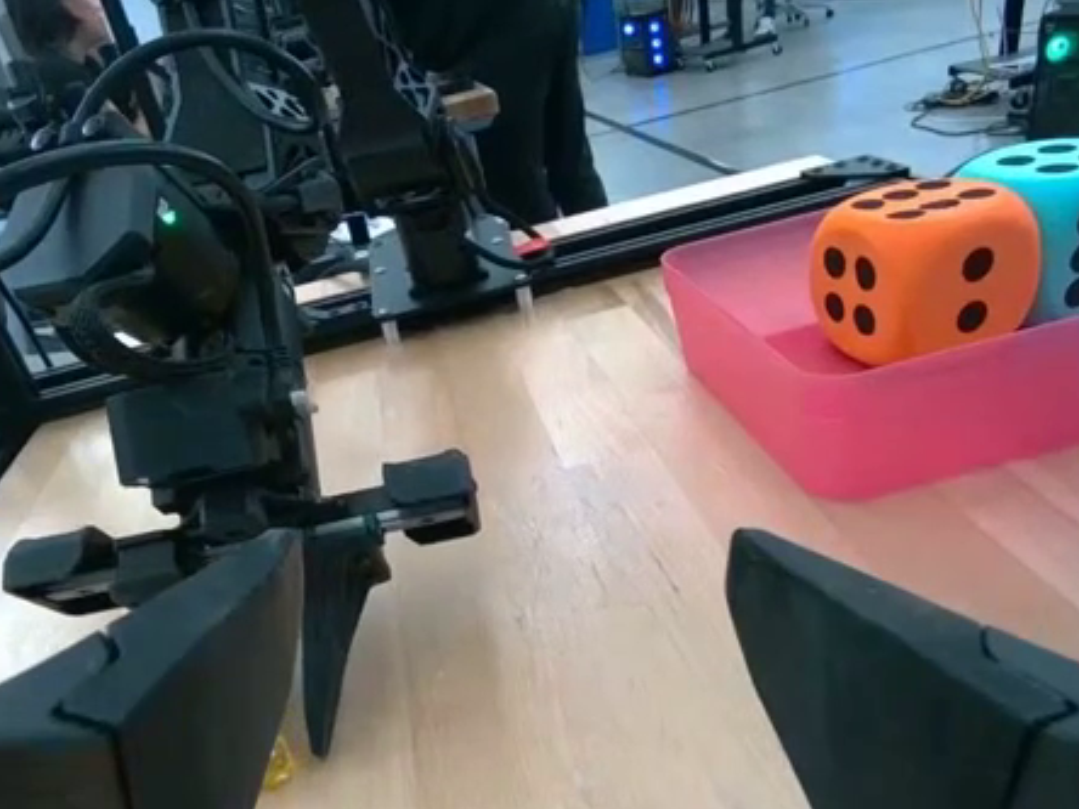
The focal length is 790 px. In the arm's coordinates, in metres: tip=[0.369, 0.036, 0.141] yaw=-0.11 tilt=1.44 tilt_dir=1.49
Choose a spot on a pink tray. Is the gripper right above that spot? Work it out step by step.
Pink tray: at (868, 431)
Going straight down, the gripper lands: below the image
Error right in the image ≈ 0.135 m
Error up in the image ≈ 0.193 m
Image right, in the arm's axes = (cos(yaw), sin(yaw)) = (cos(-0.11), sin(-0.11)) = (0.994, -0.110)
Image up, in the arm's axes = (-sin(yaw), cos(yaw)) = (0.110, 0.994)
Move = error right × image right + error up × image up = 0.135 × (0.994, -0.110) + 0.193 × (0.110, 0.994) = (0.155, 0.177) m
Target = tip + move = (0.369, 0.036) + (0.155, 0.177) = (0.524, 0.213) m
Distance to move = √(0.155² + 0.177²) = 0.235 m
Lined up (within 0.02 m)? 0.235 ≥ 0.02, so no
